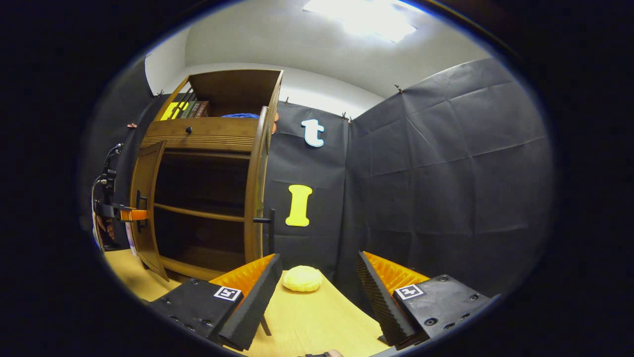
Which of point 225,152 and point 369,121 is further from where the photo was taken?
point 369,121

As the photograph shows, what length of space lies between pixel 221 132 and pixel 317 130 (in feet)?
3.05

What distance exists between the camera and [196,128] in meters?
0.42

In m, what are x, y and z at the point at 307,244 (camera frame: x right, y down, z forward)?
(-0.080, 0.518, 1.083)

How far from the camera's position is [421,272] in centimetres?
51.9

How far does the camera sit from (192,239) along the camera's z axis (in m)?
0.60

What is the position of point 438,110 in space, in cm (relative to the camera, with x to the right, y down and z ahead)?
(64.0, -43.1, 58.2)

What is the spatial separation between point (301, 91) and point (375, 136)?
1440 millimetres

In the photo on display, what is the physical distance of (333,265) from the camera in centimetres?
112.8

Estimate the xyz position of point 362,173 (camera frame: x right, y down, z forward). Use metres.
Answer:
(0.316, -0.070, 1.108)

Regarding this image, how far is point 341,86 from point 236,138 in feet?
8.29

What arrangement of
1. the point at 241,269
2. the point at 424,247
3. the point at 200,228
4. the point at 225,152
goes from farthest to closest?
the point at 200,228
the point at 424,247
the point at 225,152
the point at 241,269

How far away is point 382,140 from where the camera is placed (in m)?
0.98

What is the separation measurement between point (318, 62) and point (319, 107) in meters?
1.50

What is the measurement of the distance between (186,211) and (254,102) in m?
0.85

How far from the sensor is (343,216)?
120.9 centimetres

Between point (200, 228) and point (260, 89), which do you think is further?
point (260, 89)

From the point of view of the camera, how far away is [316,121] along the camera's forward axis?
1.29 m

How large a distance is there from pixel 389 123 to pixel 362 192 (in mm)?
574

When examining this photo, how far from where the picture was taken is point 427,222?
1.934ft

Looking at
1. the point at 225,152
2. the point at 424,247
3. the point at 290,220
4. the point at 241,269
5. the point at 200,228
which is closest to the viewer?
the point at 241,269

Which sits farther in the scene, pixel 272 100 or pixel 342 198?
pixel 342 198

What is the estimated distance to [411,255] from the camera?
2.003 ft
